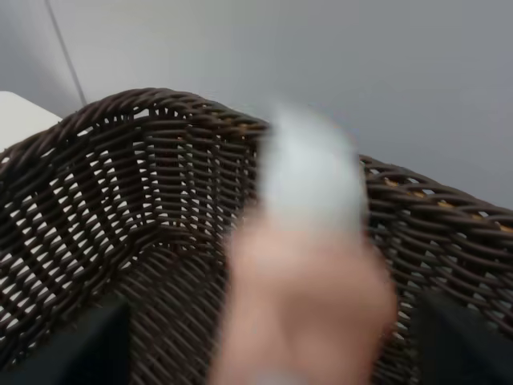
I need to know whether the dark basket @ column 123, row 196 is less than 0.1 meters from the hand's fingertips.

nope

